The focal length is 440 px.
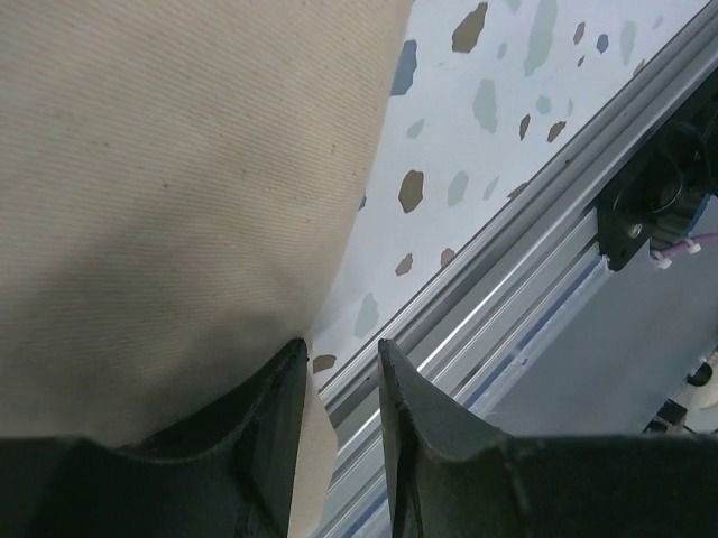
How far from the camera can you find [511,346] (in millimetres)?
261

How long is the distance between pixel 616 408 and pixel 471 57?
0.446 metres

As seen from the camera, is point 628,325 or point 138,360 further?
point 628,325

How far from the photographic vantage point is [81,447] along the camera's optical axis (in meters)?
0.034

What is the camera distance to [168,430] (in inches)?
3.00

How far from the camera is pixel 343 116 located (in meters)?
0.126

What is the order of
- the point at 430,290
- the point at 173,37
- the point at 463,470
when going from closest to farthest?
1. the point at 463,470
2. the point at 173,37
3. the point at 430,290

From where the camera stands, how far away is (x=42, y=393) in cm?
10.5

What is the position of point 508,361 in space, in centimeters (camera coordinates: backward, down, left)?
(-26.6, 5.4, -8.7)

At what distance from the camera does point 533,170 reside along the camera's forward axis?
0.667 feet

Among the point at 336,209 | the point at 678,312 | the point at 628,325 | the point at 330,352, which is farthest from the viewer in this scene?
the point at 678,312

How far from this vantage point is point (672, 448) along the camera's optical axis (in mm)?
33

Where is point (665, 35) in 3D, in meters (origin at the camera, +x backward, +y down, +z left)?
(-0.224, -0.123, -0.155)

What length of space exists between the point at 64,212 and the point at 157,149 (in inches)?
0.95

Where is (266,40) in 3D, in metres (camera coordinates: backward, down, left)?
(-0.105, -0.056, 0.024)

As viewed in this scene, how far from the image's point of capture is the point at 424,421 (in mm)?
79

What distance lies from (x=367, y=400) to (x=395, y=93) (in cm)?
13.2

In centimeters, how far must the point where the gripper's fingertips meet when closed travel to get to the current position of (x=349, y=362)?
3.7

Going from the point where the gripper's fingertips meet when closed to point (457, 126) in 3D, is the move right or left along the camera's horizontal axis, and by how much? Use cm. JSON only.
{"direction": "right", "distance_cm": 4.2}

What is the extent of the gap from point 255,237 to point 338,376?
8.1 centimetres

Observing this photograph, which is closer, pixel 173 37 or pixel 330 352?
pixel 173 37

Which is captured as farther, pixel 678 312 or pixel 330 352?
pixel 678 312

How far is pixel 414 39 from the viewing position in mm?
136

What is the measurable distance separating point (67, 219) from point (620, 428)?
590mm

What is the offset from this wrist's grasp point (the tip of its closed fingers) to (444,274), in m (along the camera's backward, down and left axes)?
(-0.049, -0.024, -0.043)

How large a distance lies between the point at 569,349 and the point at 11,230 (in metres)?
0.321

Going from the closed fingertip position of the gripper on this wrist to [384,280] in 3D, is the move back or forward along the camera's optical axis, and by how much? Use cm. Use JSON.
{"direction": "forward", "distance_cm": 2.6}
